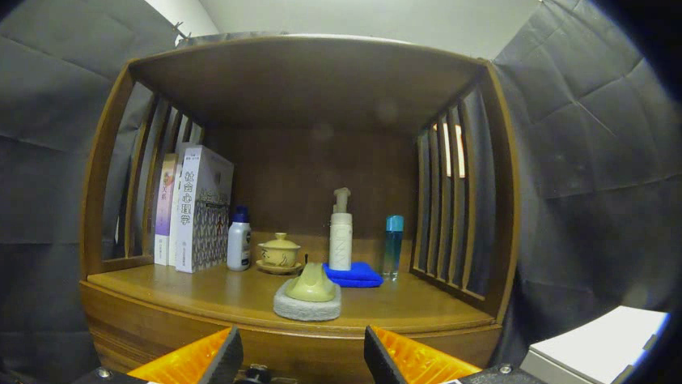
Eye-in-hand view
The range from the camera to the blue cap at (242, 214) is 0.472 meters.
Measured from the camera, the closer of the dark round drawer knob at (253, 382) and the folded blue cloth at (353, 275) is the dark round drawer knob.
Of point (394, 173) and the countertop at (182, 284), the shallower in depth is the countertop at (182, 284).
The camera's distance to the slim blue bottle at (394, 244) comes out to 0.508 meters.
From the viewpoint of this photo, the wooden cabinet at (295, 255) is 0.482 meters away.
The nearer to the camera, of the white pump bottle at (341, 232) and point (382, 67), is point (382, 67).
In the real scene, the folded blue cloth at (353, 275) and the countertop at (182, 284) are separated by 0.272 meters, point to point.
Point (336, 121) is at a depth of 0.579 meters.
